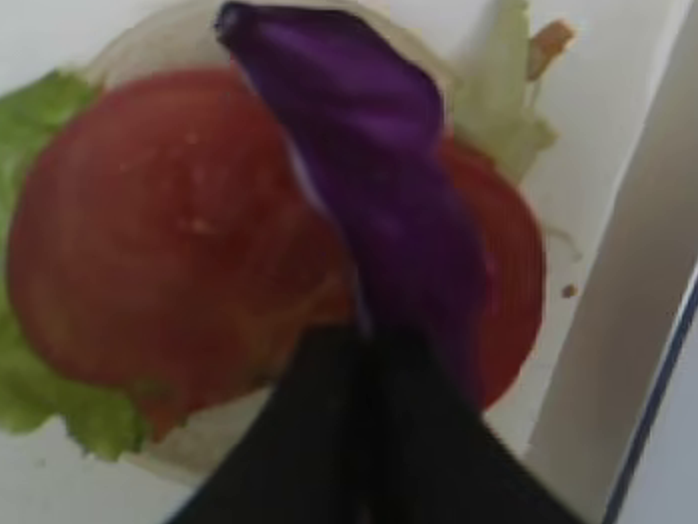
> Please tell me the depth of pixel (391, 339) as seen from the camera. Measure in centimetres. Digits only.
11.4
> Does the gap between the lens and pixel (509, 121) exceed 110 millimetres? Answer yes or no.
yes
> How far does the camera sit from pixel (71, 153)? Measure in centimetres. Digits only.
15.4
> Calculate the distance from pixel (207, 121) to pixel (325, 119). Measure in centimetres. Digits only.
3.4
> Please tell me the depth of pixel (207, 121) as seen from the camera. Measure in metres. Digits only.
0.152
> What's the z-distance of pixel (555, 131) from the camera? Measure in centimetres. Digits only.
18.8
